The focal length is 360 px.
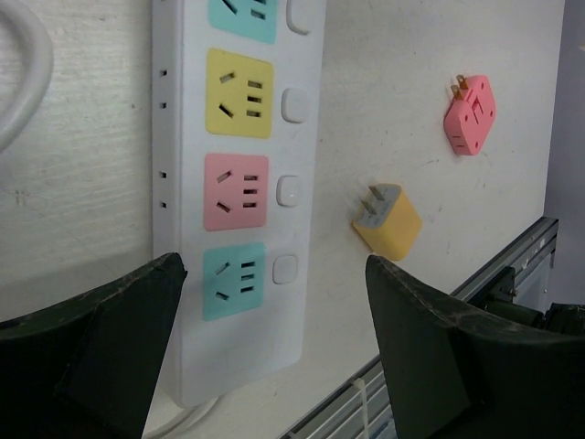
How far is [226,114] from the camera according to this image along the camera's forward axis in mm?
153

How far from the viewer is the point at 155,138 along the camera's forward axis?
155mm

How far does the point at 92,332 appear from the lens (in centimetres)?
8.3

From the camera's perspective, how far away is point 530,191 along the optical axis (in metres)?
0.52

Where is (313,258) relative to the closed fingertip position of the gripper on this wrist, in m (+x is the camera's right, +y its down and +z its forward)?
(0.024, 0.007, 0.097)

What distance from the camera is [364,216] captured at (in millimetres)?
262

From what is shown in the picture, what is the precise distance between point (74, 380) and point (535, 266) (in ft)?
2.26

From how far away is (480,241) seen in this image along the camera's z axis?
0.43 meters

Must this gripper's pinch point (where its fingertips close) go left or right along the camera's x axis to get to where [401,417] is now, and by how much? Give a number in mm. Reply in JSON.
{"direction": "right", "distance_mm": 39}

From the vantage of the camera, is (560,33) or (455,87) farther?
(560,33)

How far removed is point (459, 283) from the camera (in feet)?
1.34

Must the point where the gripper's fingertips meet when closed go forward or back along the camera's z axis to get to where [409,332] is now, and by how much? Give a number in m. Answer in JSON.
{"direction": "back", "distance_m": 0.053}

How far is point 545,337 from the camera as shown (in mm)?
64

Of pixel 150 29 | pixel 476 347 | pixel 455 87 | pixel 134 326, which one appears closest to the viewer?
pixel 476 347

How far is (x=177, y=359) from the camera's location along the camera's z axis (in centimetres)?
15.8

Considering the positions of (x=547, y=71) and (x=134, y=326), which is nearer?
(x=134, y=326)

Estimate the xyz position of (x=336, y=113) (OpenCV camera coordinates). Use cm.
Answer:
(3.4, -7.2, 23.8)

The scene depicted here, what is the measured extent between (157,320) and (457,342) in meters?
0.10

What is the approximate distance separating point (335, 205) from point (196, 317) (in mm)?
131

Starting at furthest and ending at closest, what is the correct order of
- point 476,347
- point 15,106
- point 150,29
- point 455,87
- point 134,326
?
1. point 455,87
2. point 150,29
3. point 15,106
4. point 134,326
5. point 476,347

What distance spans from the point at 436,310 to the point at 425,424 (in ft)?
0.09

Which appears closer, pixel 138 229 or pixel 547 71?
pixel 138 229

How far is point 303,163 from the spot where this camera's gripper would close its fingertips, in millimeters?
62

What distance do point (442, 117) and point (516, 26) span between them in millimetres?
181

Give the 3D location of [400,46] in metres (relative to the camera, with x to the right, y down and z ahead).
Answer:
(0.087, -0.134, 0.269)

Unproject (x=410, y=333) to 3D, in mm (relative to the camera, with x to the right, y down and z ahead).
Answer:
(33, 30, 96)

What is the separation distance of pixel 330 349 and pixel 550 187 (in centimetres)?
54.2
